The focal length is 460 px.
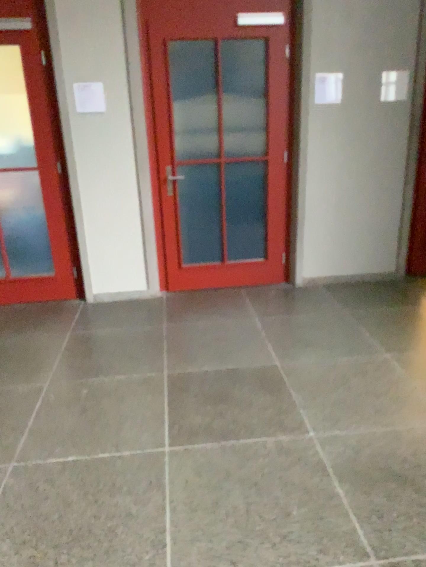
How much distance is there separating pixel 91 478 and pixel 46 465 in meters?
0.24

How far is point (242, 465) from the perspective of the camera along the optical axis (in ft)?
6.61

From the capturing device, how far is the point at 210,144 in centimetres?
375

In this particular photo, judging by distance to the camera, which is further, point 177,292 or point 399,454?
point 177,292

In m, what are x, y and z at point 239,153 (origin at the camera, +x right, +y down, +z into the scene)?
(0.23, -1.02, 3.79)

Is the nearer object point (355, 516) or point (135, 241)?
point (355, 516)

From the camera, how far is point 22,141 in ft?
11.8

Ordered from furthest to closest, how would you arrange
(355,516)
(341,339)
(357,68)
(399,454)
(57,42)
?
(357,68) → (57,42) → (341,339) → (399,454) → (355,516)

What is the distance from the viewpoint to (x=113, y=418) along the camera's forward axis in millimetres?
2375

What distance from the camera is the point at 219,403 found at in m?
2.48

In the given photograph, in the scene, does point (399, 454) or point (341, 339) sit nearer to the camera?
point (399, 454)

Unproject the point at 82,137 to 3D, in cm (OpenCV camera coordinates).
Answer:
(-99, -107, 354)

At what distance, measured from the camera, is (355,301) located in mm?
3771

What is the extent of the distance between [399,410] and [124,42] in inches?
120

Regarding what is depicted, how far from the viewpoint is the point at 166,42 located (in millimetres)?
3465

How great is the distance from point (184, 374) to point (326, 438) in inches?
37.4

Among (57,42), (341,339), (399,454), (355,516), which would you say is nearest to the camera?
(355,516)

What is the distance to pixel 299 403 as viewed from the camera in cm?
244

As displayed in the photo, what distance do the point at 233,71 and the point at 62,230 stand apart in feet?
6.12

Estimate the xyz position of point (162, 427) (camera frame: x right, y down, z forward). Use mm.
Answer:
(-248, 746, 2295)

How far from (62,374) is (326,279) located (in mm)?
2416

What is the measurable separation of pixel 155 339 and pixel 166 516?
157 cm

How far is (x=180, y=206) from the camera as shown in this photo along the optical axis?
153 inches
